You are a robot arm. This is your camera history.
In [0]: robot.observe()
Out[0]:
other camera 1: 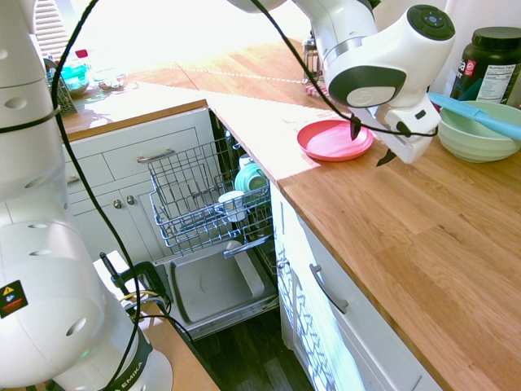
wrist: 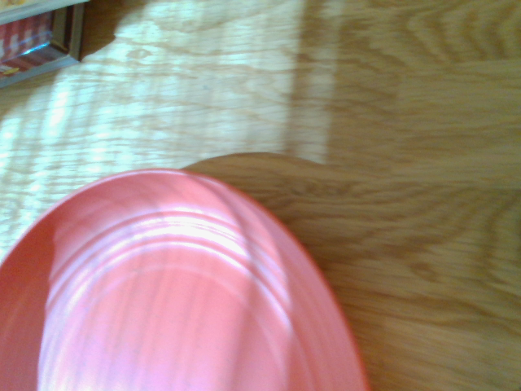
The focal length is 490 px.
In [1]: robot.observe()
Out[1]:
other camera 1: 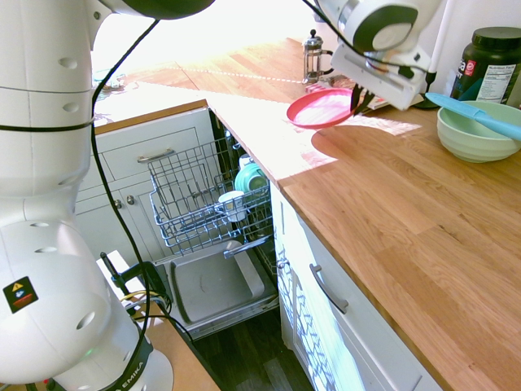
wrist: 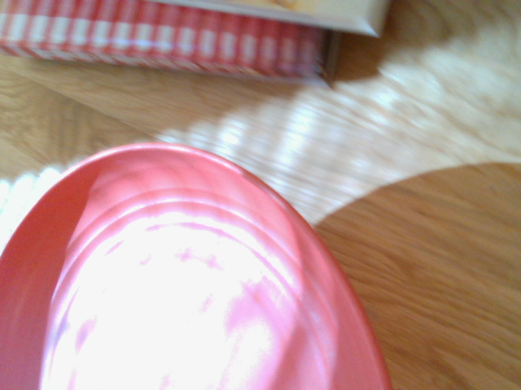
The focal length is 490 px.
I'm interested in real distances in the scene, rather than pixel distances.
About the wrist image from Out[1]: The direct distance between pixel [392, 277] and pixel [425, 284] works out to 1.4 cm.
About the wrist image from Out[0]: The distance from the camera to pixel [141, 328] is 22.5 cm.
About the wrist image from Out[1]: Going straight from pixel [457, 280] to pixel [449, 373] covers 3.9 cm.
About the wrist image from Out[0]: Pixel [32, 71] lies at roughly 28.1 cm from the camera.
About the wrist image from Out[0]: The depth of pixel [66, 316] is 24.0 cm.
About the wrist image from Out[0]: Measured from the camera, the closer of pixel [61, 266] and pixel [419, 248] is pixel [419, 248].
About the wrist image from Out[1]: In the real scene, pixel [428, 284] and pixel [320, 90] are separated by 10.4 cm, point to point.
